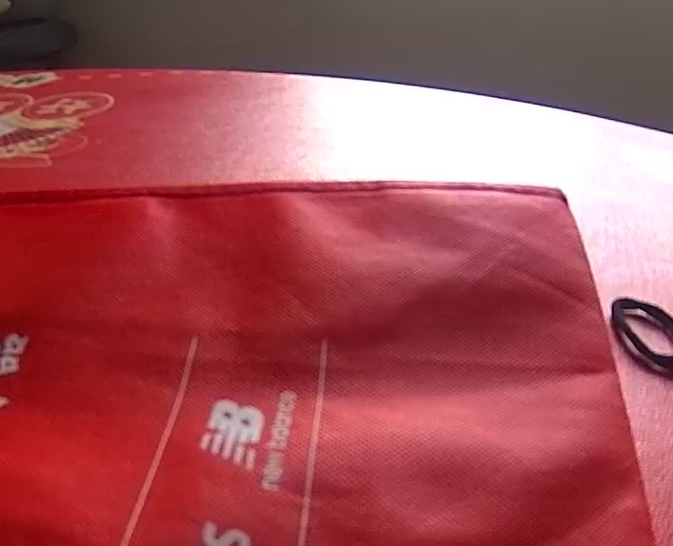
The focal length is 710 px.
Question: How far into the scene is point (526,225), counting from the camera? Report lengths in centimetres. Leave out the unit.
Answer: 25.4

Question: How far apart, point to point, are point (526,225) and point (602,159)? Report lengths in centimetres. Leave out the unit.
Answer: 28.7

Question: Need depth of point (131,540) from the camera. Report lengths in centimetres. Leave out the unit.
Answer: 15.1

